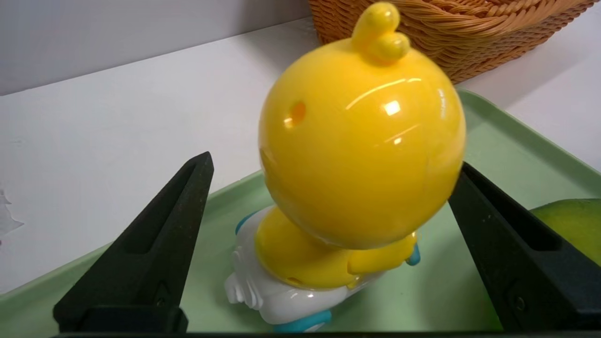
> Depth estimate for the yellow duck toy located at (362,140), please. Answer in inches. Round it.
The distance from the camera to the yellow duck toy located at (362,140) is 2 inches.
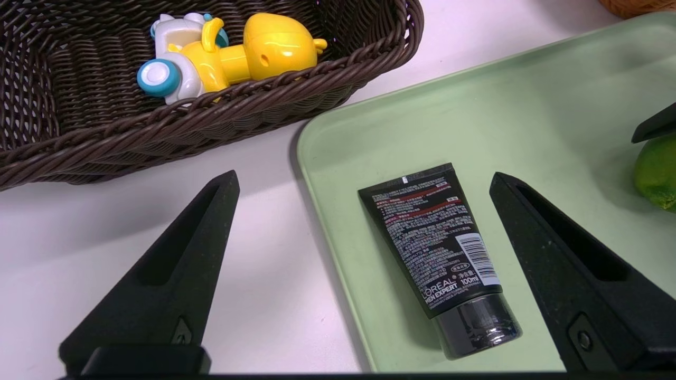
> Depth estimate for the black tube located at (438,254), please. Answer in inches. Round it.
The distance from the camera to the black tube located at (438,254) is 9 inches.
